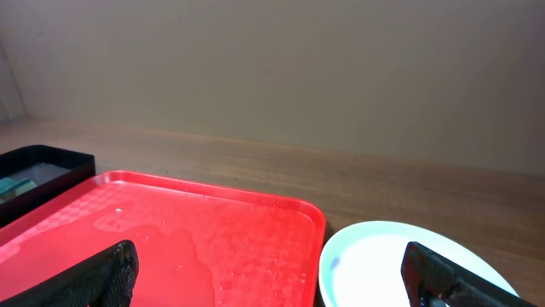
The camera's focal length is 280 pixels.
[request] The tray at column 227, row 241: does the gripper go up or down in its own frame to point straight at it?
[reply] In gripper coordinates, the vertical direction toward the tray at column 227, row 241 is down.
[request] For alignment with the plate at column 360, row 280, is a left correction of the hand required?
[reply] No.
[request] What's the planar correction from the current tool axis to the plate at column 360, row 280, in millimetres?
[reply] You'd move 97 mm to the right and 179 mm down.
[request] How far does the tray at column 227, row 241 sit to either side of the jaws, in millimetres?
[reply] I'd say 55 mm to the left.
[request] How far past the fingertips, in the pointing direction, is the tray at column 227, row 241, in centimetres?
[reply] Estimated 20.1 cm.
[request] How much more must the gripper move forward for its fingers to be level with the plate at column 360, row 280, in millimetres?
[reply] 142 mm in the pointing direction.
